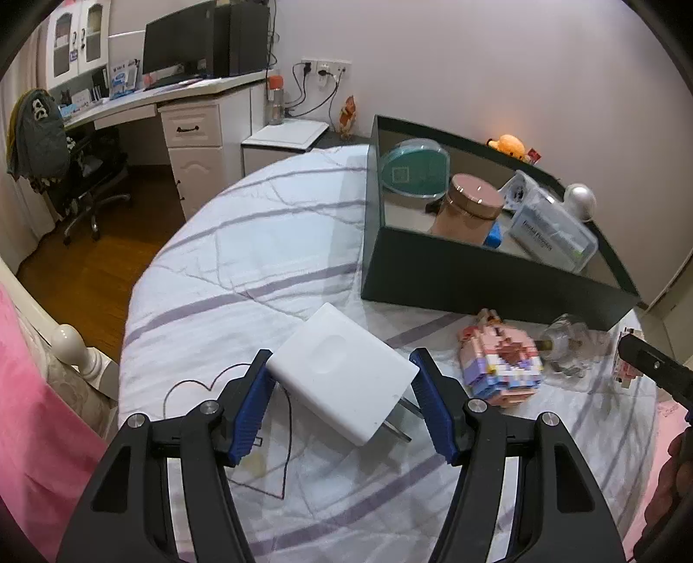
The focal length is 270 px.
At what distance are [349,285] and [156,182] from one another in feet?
6.499

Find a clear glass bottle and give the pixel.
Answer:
(568, 347)

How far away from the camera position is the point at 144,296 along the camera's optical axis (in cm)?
13.9

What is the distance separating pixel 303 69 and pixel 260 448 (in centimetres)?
143.3

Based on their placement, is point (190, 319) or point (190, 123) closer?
point (190, 319)

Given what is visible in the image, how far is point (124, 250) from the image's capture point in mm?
1050

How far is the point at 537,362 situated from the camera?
0.120m

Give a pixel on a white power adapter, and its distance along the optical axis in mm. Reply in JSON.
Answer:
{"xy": [342, 373], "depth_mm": 98}

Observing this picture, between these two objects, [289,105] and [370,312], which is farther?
[289,105]

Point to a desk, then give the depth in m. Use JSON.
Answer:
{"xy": [173, 104], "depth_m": 0.690}

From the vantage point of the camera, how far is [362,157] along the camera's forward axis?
0.975ft

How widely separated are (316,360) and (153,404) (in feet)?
0.290

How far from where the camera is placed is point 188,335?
125 mm

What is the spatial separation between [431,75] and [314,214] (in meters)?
1.232

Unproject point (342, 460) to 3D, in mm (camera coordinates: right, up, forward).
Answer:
(1, -77, 99)

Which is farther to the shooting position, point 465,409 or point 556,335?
point 556,335

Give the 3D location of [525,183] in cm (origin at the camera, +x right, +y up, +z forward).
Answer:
(20.0, 10.9, 22.0)

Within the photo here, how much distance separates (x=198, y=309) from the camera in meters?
0.137

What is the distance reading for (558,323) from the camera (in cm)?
14.5

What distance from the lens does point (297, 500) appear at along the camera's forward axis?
0.276 ft

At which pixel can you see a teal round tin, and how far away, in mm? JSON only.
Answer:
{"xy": [414, 171], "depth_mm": 226}
